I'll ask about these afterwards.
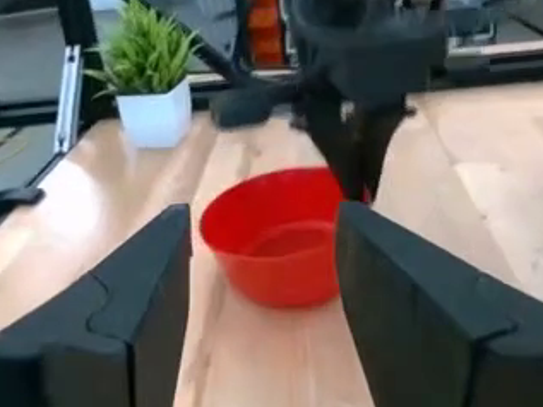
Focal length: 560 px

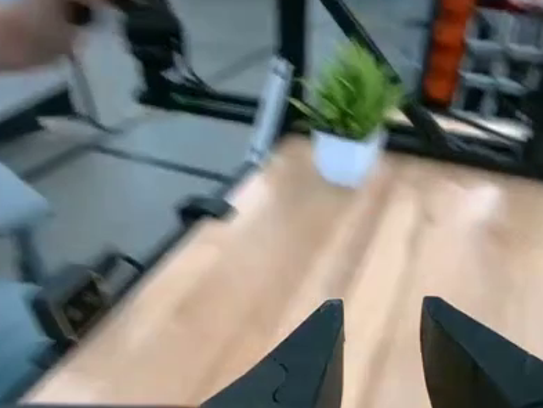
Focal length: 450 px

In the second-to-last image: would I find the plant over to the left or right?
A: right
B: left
B
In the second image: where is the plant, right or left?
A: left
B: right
B
